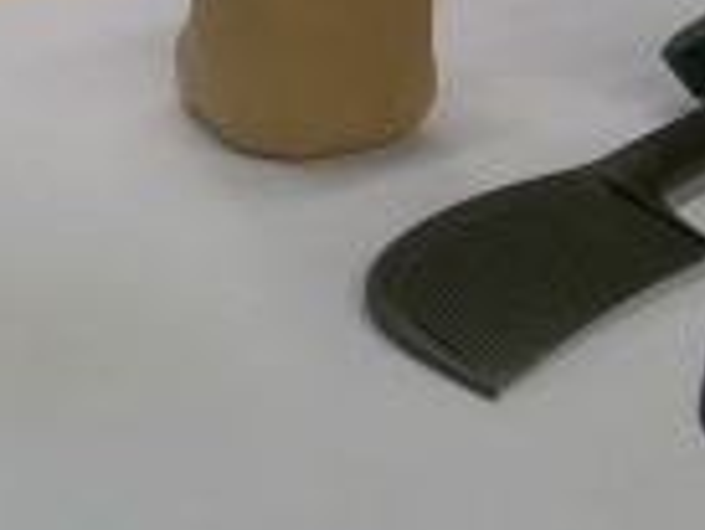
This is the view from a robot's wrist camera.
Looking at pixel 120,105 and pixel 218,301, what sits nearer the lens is pixel 218,301.
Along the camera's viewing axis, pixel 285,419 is 25.2 cm out.
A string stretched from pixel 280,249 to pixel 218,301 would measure 3.3 cm.
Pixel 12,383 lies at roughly 24.5 cm from the camera.
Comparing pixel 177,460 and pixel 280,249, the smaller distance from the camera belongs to pixel 177,460.
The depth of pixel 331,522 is 22.9 cm.
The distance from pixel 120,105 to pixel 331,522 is 19.5 cm.
